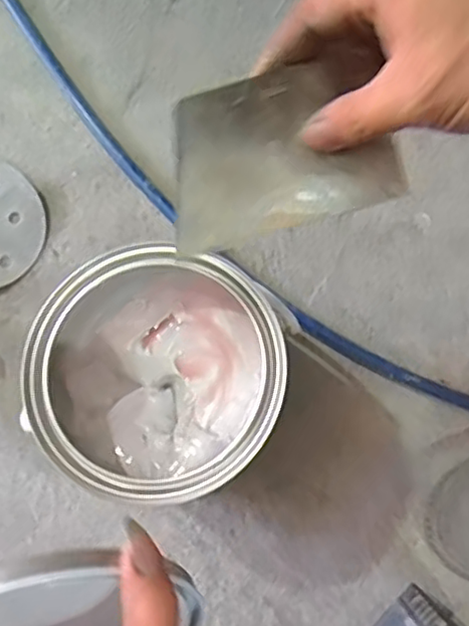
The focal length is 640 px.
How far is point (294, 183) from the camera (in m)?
0.299
